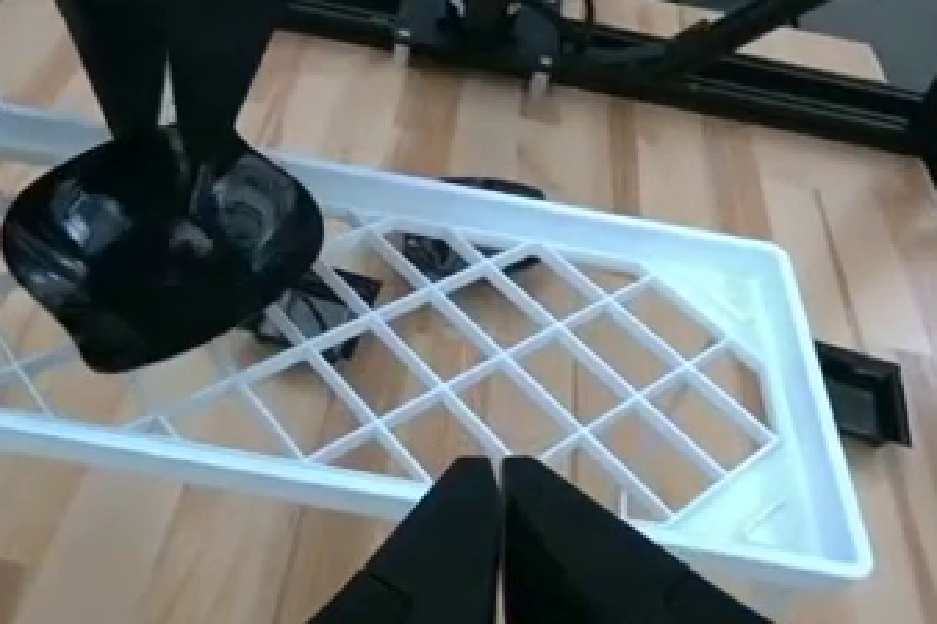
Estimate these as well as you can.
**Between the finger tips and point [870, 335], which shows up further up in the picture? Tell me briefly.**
In the picture, point [870, 335] appears further up.

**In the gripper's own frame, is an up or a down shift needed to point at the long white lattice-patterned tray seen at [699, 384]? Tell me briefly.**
Go down.

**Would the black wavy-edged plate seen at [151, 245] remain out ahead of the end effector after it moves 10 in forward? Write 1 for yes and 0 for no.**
0

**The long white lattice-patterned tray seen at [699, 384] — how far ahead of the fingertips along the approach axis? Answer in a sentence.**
Projected onto the approach axis, the distance from the fingertips to the long white lattice-patterned tray seen at [699, 384] comes to 6.8 in.

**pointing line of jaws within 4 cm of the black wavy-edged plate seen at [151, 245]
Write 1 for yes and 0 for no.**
0

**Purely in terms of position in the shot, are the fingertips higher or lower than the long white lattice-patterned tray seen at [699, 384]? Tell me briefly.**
In the shot, the fingertips appear lower than the long white lattice-patterned tray seen at [699, 384].

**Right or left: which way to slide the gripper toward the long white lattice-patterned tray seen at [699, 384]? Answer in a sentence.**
Relative to my fingers, the long white lattice-patterned tray seen at [699, 384] is on my right.

